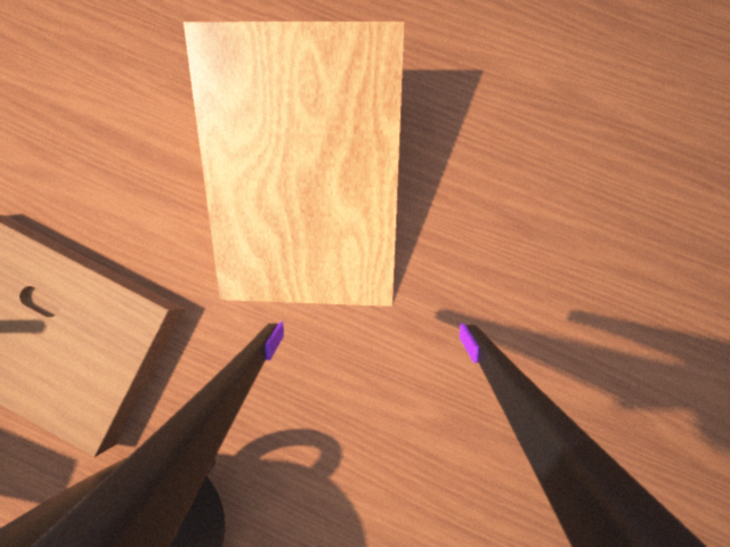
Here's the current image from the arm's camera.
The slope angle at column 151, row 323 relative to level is 0°.
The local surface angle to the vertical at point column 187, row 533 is 3°.
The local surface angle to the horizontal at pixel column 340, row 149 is 23°.
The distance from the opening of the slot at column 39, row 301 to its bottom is 5 mm.
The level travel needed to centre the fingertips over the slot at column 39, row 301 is 202 mm.
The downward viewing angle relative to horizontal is 86°.
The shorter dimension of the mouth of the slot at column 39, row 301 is 12 mm.
